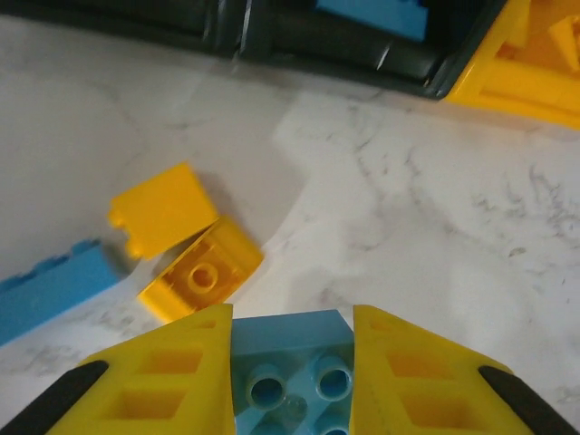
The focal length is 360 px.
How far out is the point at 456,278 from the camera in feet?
0.775

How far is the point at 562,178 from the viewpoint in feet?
0.861

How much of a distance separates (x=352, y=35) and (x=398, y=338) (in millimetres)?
154

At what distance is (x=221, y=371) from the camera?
0.205 feet

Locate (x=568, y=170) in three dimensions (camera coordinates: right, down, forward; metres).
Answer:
(0.211, -0.034, 0.264)

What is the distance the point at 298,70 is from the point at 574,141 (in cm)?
22.8

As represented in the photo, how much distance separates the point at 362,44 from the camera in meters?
0.180

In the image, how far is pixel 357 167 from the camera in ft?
0.724

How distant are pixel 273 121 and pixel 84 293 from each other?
0.131 meters

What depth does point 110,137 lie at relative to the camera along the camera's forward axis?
7.31 inches

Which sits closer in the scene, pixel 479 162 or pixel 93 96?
pixel 93 96

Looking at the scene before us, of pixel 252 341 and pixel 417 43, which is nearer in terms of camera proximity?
pixel 252 341

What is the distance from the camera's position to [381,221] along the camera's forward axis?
0.734 feet

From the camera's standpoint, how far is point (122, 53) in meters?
0.189

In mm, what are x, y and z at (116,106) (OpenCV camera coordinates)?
(-91, -58, 187)

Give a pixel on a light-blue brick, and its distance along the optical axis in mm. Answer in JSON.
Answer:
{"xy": [292, 367], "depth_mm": 85}

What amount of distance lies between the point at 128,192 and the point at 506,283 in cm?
24.8
